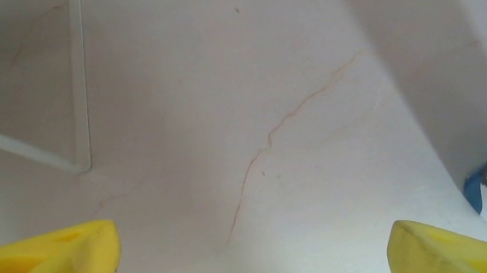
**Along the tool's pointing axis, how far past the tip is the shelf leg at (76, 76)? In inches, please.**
Still 8.6 inches.

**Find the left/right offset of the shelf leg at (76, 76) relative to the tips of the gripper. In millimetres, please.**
Roughly 161 millimetres to the left for the shelf leg at (76, 76).

